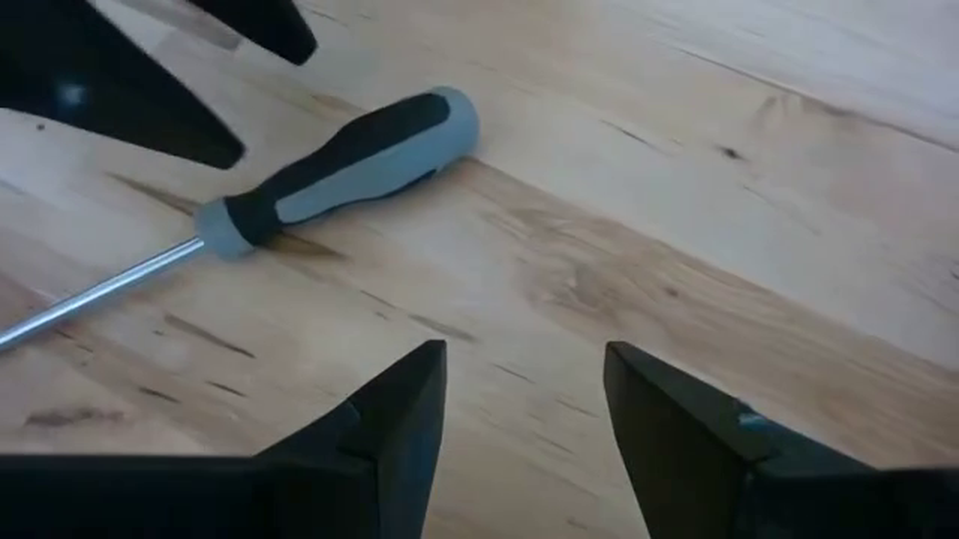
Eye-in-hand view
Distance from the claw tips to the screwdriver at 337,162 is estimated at nine centimetres.
